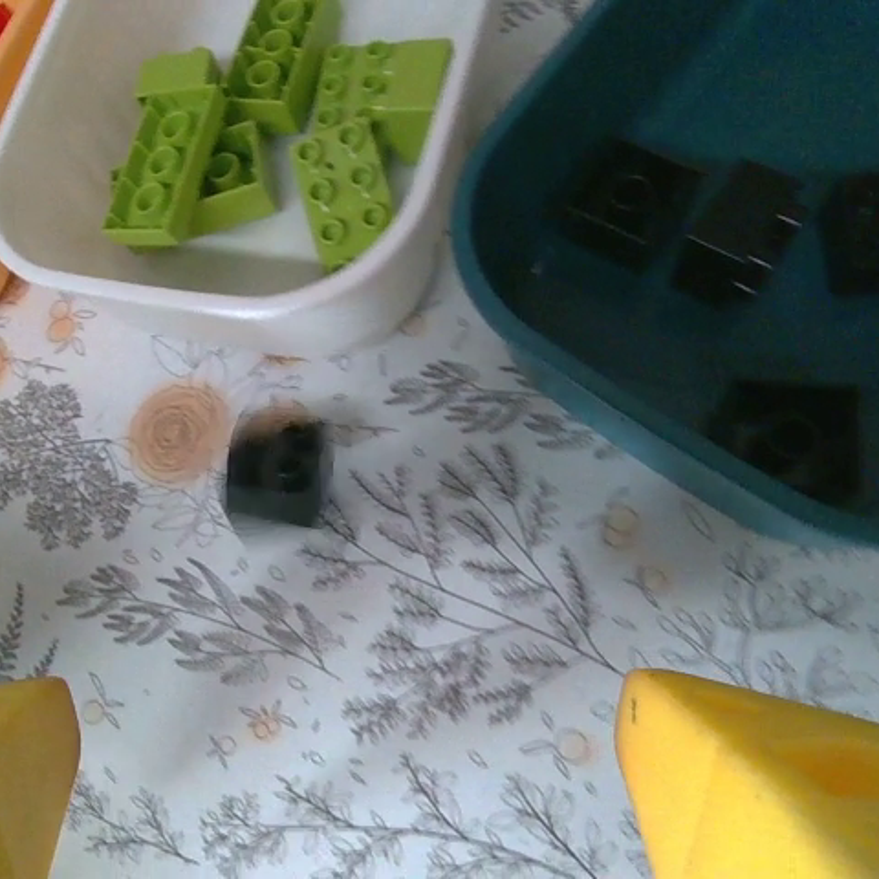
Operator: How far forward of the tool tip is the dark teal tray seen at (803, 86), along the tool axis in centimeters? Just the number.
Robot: 20.5
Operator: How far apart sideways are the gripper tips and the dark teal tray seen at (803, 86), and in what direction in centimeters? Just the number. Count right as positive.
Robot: 16.2
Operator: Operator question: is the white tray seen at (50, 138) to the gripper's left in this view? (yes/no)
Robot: yes
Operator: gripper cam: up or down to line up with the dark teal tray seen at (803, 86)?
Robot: up
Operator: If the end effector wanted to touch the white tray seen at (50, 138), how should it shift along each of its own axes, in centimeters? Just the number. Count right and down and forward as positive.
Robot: -10.9, -6.1, 22.3
